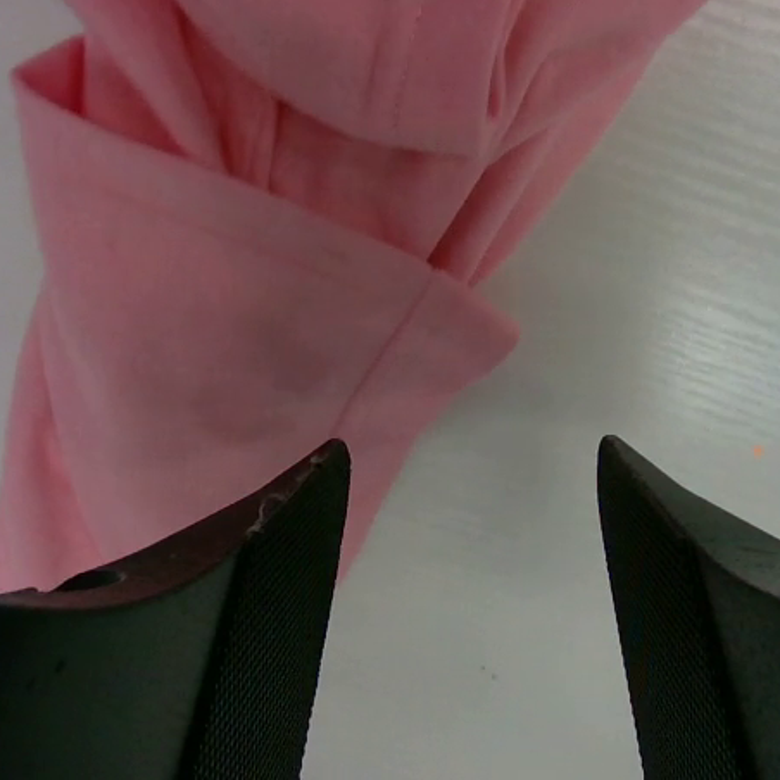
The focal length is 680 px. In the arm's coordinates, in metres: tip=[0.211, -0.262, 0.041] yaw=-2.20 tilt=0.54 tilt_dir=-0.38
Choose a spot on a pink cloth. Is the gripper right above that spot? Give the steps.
Pink cloth: at (285, 149)
Spot straight below the gripper: (485, 396)
Offset right in the picture ≈ -0.040 m
Offset up in the picture ≈ 0.064 m
Picture right, in the arm's axes = (cos(yaw), sin(yaw)) = (cos(-2.20), sin(-2.20)) = (-0.589, -0.808)
Picture up, in the arm's axes = (-sin(yaw), cos(yaw)) = (0.808, -0.589)
Move = offset right × picture right + offset up × picture up = -0.040 × (-0.589, -0.808) + 0.064 × (0.808, -0.589) = (0.075, -0.005) m
New position = tip + move = (0.211, -0.262) + (0.075, -0.005) = (0.286, -0.267) m
Length of the move = √(0.075² + (-0.005)²) = 0.075 m
Lined up (within 0.02 m)? 0.075 ≥ 0.02, so no
